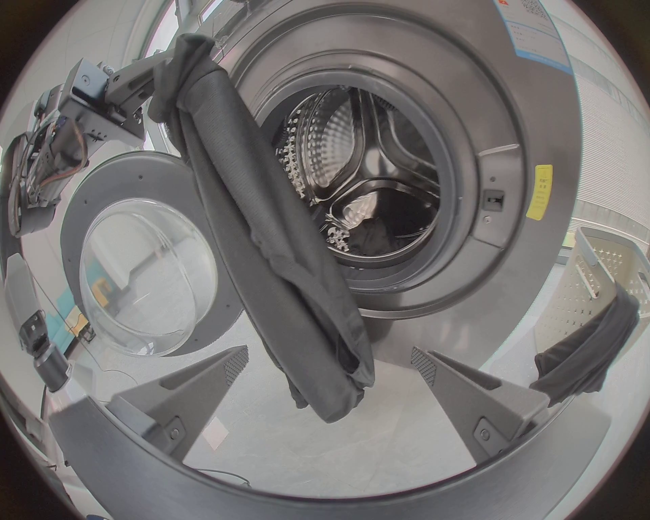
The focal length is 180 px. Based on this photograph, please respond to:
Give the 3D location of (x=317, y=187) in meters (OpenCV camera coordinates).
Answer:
(-0.027, -0.240, 0.560)

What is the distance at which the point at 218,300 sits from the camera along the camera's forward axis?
0.342m

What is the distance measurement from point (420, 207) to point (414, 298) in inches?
11.97

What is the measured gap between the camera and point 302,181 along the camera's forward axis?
0.539 meters

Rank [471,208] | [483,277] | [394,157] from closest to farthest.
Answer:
1. [471,208]
2. [483,277]
3. [394,157]

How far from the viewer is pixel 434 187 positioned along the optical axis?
0.377 meters

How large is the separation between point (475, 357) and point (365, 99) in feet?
2.025

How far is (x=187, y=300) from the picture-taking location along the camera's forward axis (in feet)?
0.808

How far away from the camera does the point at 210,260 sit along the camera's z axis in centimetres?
30.6

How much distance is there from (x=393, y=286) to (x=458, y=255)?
0.106 meters

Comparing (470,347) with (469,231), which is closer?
(469,231)

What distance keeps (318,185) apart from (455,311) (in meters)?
0.512

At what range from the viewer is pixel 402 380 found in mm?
389

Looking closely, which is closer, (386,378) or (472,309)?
(472,309)

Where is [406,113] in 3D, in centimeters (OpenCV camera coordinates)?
(7.2, -12.9, 11.9)

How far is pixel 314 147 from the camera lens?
46.9 cm

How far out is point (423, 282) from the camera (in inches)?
9.00
